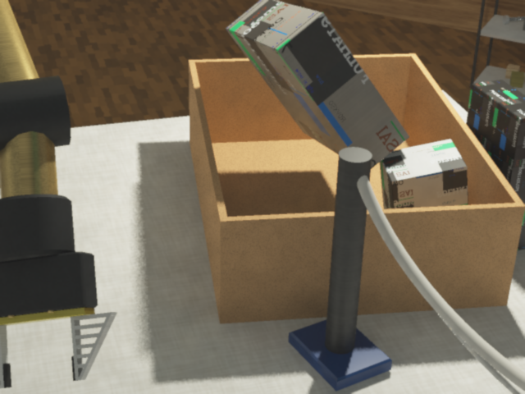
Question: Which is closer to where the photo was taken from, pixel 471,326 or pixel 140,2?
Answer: In this photo, of pixel 471,326 and pixel 140,2, the one closer to the camera is pixel 471,326.

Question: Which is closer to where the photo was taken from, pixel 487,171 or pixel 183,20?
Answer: In this photo, of pixel 487,171 and pixel 183,20, the one closer to the camera is pixel 487,171.

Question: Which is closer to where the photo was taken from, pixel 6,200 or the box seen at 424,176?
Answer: In this photo, of pixel 6,200 and the box seen at 424,176, the one closer to the camera is pixel 6,200.

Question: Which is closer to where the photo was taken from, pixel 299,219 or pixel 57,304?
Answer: In this photo, of pixel 299,219 and pixel 57,304, the one closer to the camera is pixel 57,304.

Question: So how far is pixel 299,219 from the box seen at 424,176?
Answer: The 3D distance between pixel 299,219 and the box seen at 424,176 comes to 15.3cm.

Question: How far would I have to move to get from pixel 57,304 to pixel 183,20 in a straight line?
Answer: The distance separating pixel 57,304 and pixel 183,20 is roughly 312.1cm.

